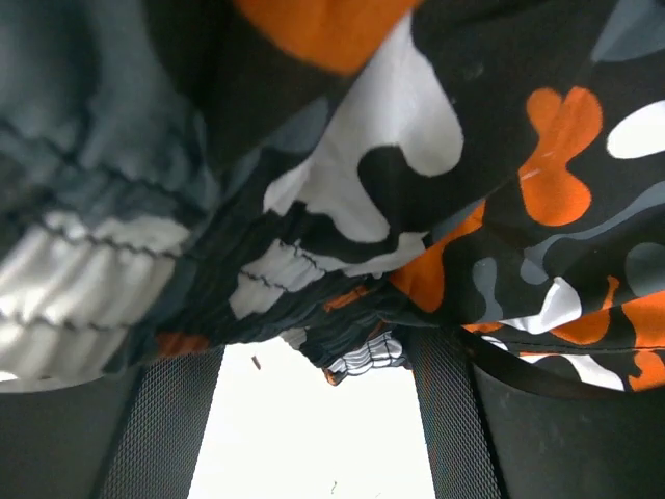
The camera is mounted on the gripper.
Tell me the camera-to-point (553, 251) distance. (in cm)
approx. 10.5 cm
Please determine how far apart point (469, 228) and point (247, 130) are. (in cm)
approx. 6.4 cm
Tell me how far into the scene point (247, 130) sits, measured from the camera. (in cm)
approx. 6.1 cm
